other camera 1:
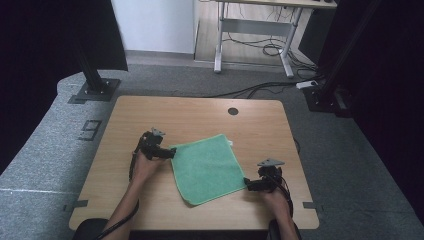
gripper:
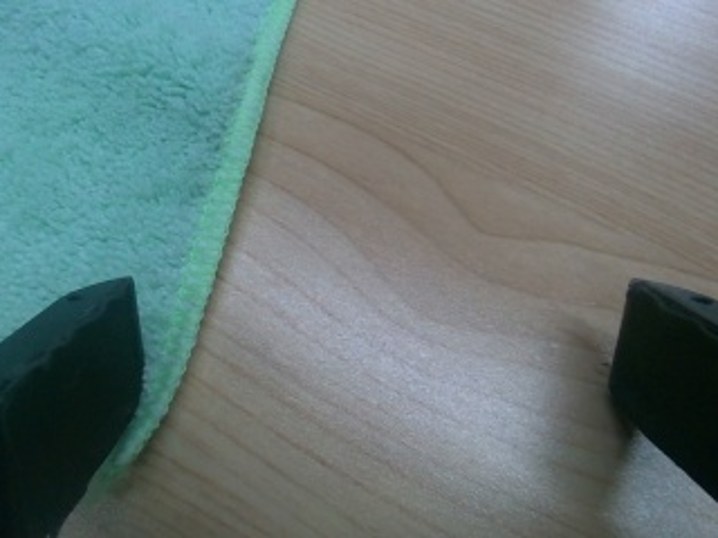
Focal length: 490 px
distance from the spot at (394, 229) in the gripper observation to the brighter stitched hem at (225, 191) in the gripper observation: 4.0 cm
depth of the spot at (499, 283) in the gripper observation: 10.9 cm
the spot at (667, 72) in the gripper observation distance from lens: 13.6 cm
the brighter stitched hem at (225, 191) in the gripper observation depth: 11.3 cm
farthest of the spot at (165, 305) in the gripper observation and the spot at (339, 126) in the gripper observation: the spot at (339, 126) in the gripper observation
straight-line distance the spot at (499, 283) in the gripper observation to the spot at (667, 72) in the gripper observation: 8.2 cm
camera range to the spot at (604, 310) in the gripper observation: 10.7 cm
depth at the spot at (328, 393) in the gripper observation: 9.7 cm
